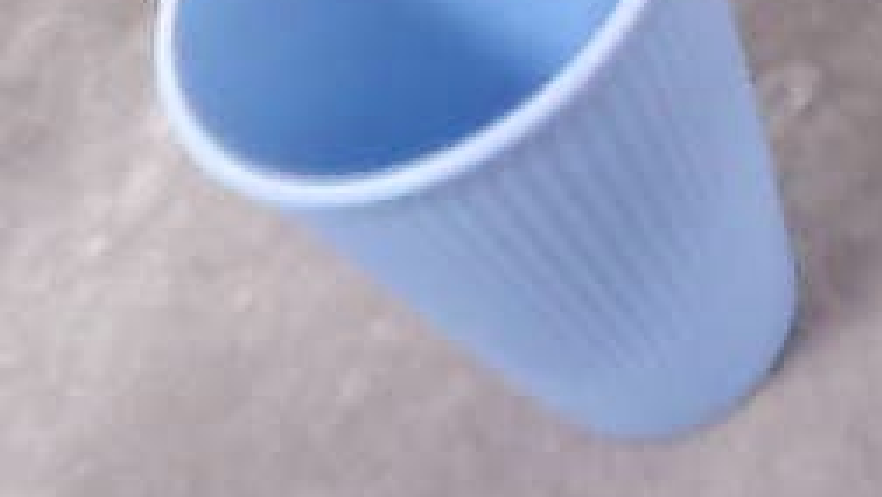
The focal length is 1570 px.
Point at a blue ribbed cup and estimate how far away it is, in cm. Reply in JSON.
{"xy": [446, 36], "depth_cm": 27.9}
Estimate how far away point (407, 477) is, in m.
0.312
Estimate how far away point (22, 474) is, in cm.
35.2
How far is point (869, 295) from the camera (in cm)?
28.9
